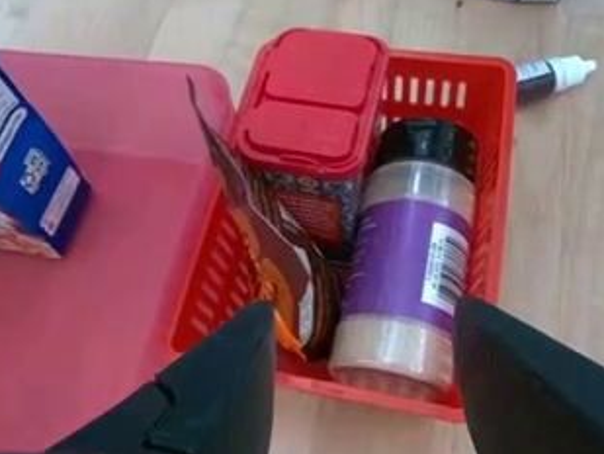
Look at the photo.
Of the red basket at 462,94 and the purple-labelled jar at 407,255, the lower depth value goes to the purple-labelled jar.
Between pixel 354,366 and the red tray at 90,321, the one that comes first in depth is pixel 354,366.
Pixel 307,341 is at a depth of 22.4 centimeters.
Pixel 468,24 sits 35.3 centimeters from the camera.
